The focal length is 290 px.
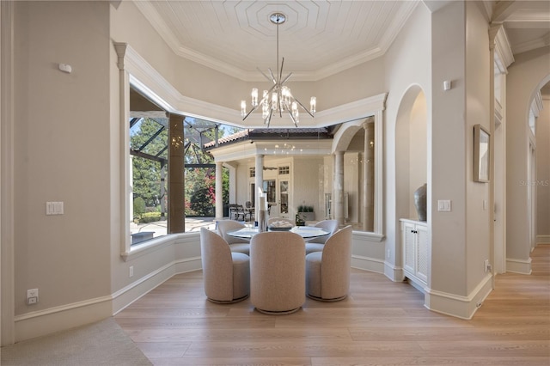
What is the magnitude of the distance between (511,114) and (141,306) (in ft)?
19.4

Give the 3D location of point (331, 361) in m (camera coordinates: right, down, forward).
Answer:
(0.42, 1.32, 2.15)

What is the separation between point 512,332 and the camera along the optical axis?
2559mm

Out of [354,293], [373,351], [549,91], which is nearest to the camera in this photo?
[373,351]

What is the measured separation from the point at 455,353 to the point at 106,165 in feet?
11.5

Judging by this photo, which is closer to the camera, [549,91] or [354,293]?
[354,293]

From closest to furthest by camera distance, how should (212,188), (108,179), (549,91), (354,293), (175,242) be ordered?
(108,179) < (354,293) < (175,242) < (212,188) < (549,91)

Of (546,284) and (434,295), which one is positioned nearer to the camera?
(434,295)

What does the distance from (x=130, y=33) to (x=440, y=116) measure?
11.5ft

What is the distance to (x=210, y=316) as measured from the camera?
9.62ft

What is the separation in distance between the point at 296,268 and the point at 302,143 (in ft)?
11.2

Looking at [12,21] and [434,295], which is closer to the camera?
[12,21]

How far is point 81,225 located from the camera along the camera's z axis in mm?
2770

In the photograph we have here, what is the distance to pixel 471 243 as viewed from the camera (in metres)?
2.96

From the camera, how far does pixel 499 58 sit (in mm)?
4191

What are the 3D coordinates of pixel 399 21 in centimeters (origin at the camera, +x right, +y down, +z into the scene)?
(161, -209, 376)

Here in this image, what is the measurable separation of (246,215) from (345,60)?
11.2ft

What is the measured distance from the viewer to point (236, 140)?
5.76 meters

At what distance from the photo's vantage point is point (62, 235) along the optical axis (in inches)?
105

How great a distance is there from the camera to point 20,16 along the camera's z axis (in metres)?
2.50

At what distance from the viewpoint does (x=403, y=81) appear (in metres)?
3.83

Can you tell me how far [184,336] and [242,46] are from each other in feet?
12.9

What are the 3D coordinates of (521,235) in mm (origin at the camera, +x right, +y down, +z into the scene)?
(3823, 821, 4500)
